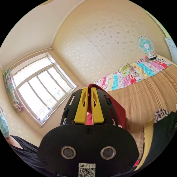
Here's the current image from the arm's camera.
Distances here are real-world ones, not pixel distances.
Q: How distant is the spot at column 57, row 121 from the spot at column 46, row 103?
A: About 0.72 meters.
Q: Length of the straight line joining the spot at column 115, row 64 and the spot at column 71, row 82?
A: About 1.80 meters.
Q: Checking: how far is the spot at column 71, row 82 from my camera right now?
A: About 2.28 meters.
Q: I wonder if the spot at column 57, row 121 is further away from the camera than the spot at column 69, row 49. Return a boolean.
A: False
